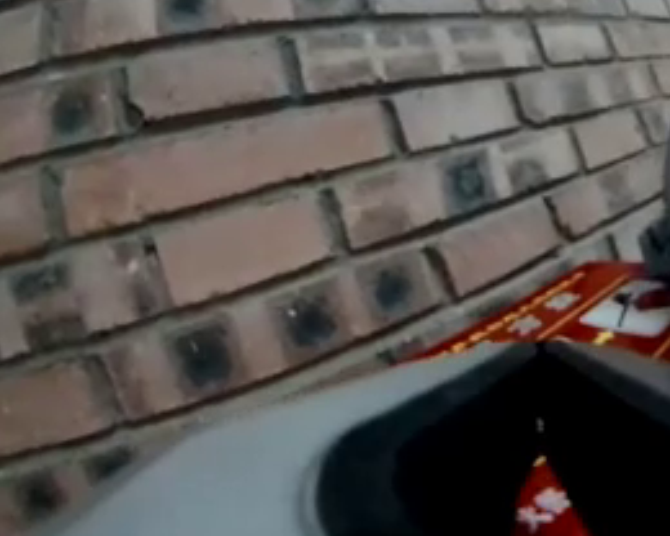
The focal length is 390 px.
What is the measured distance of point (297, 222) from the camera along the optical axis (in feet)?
0.943

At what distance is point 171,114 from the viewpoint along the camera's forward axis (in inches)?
10.76

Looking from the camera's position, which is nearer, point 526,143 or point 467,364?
point 467,364

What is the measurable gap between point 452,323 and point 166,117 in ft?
0.831

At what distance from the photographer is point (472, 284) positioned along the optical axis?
306 mm

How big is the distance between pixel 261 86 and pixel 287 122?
33 millimetres

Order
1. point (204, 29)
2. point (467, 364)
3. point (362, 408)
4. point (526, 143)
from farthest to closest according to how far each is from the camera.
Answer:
point (526, 143)
point (204, 29)
point (467, 364)
point (362, 408)

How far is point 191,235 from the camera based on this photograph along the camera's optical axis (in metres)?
0.279

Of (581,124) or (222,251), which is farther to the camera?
(581,124)

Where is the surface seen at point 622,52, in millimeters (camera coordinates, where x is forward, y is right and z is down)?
(324, 326, -251)

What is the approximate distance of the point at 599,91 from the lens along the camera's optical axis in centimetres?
32.0

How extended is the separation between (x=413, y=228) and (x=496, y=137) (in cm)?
11.2

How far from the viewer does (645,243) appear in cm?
20.0

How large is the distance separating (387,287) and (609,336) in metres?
0.159

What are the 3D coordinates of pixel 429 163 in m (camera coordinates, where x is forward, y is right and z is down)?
(0.298, 0.070, -0.081)

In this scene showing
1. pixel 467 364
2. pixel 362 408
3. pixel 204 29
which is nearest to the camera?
pixel 362 408

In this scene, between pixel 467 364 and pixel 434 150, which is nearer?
pixel 467 364

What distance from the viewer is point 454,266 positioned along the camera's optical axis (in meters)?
0.303

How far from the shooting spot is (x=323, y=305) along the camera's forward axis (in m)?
0.291

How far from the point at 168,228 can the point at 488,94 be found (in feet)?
0.892

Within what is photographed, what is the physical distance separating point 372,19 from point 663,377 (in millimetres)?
322

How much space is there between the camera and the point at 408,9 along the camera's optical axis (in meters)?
0.290

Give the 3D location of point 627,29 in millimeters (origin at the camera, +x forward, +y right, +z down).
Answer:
(325, 346, -293)
